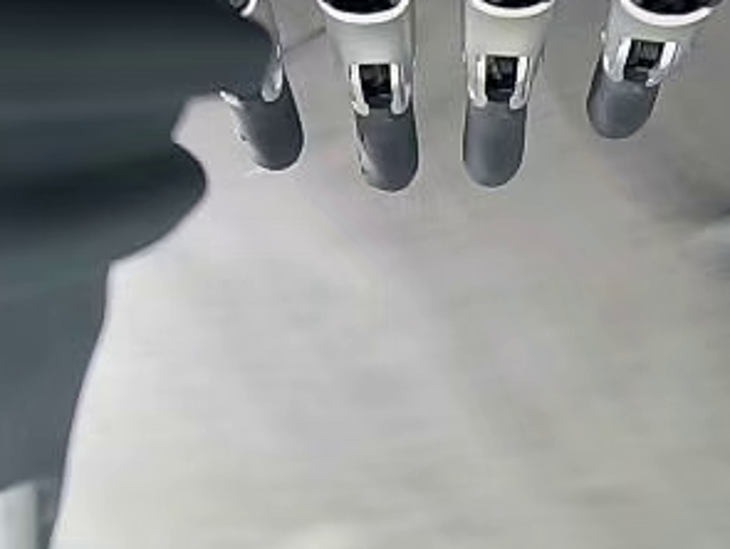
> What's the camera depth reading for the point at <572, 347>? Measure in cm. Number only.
76.6
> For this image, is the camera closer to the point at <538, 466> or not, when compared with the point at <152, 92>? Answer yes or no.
no
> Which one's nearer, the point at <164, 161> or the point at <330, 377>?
point at <164, 161>
